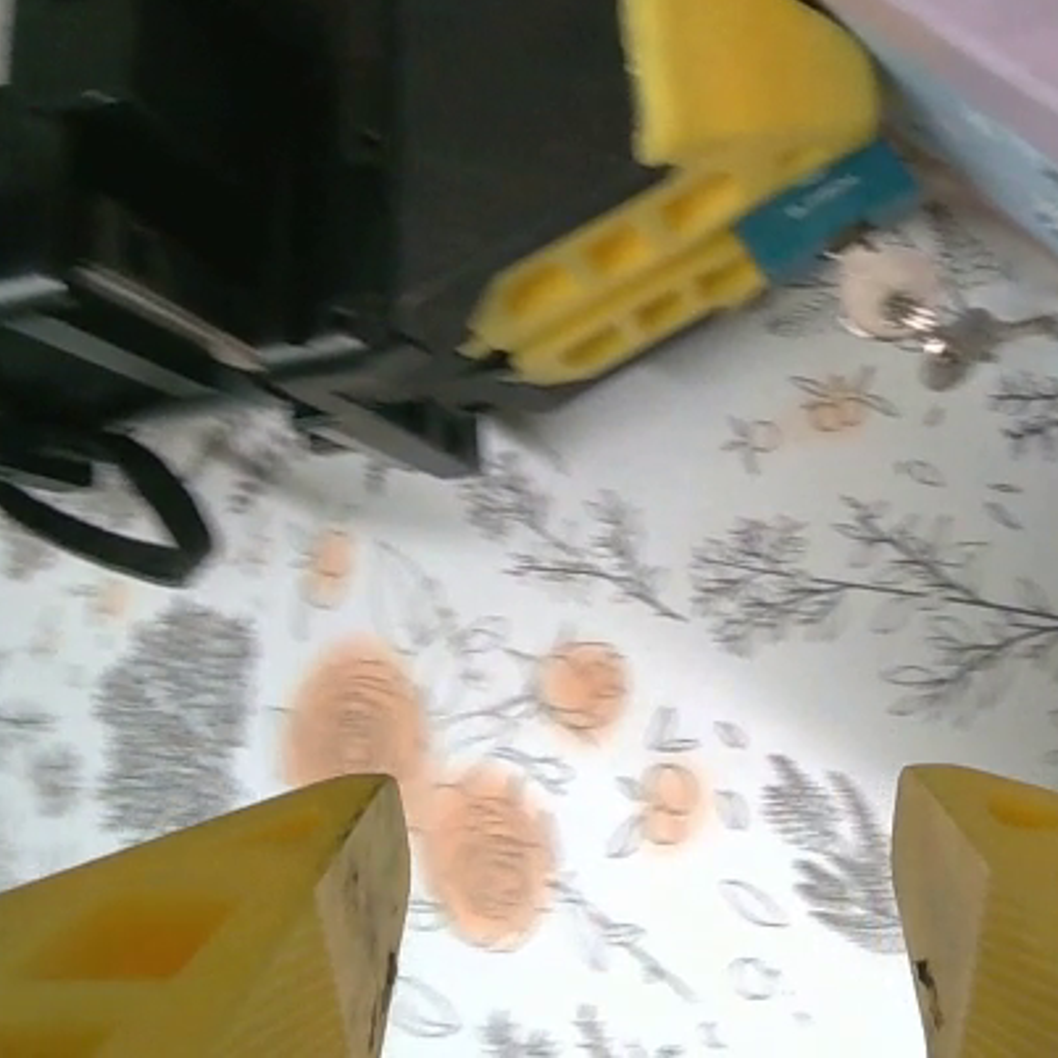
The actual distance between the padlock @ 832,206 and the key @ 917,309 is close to 0.045 m.
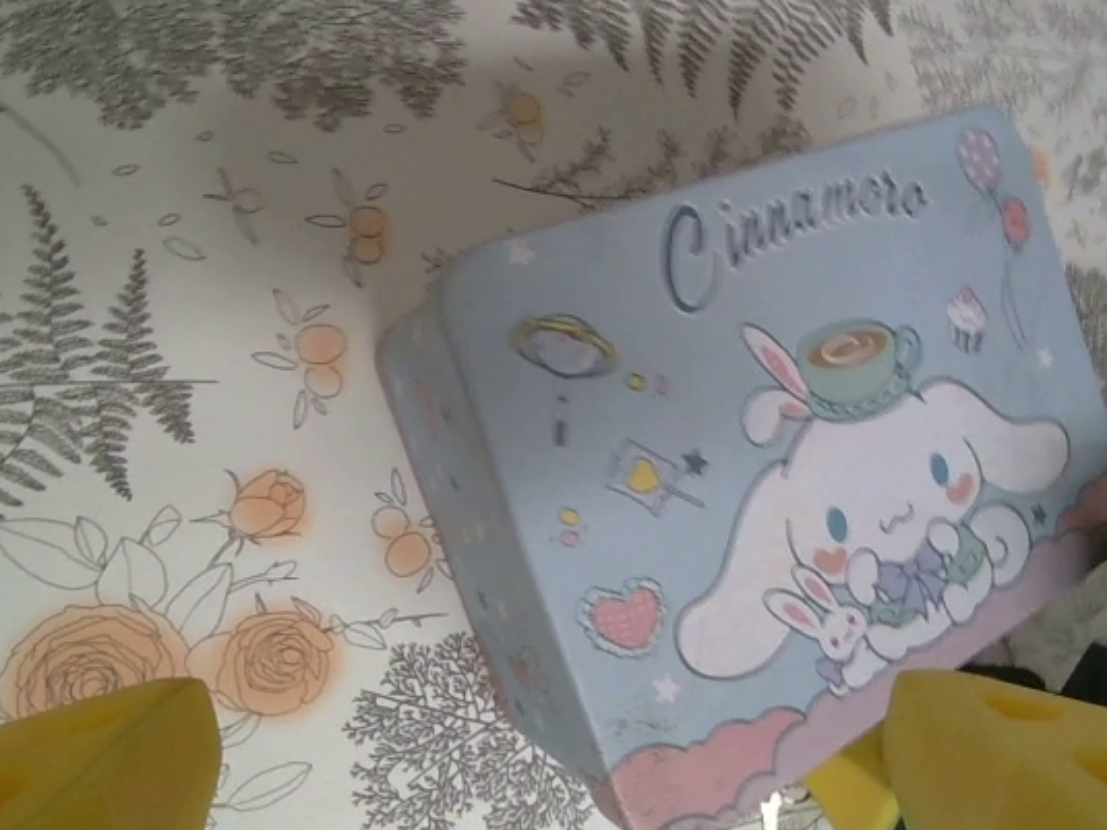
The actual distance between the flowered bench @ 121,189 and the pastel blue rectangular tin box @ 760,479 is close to 0.170 m.
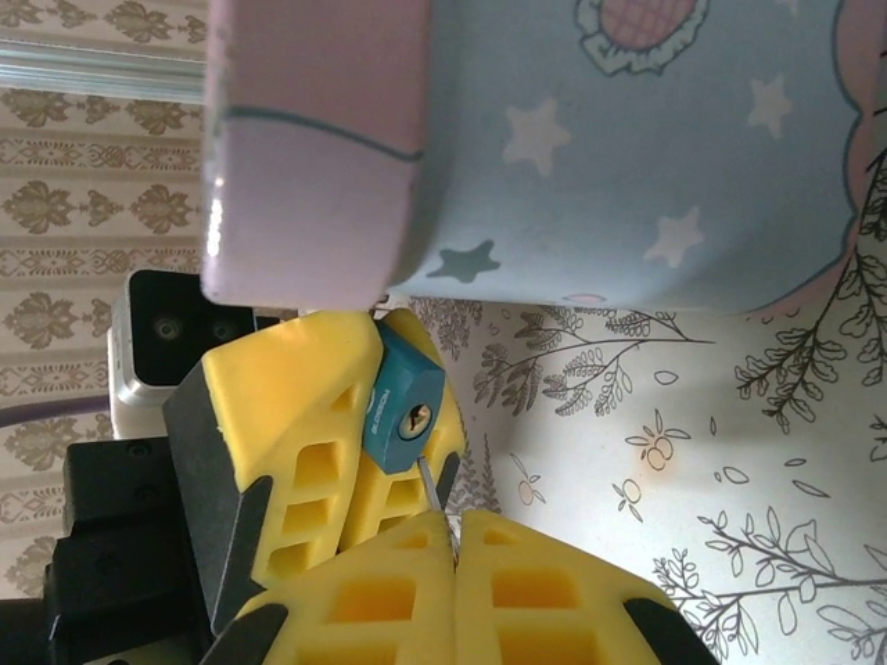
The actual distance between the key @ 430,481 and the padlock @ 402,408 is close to 0.032 m.
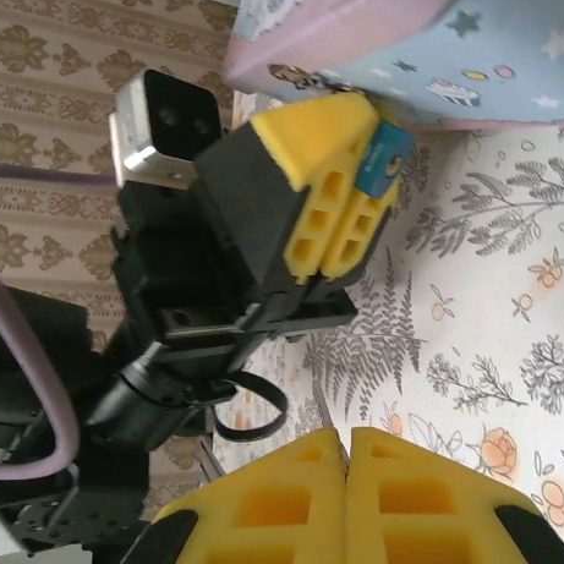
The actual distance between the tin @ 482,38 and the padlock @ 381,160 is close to 0.055 m.
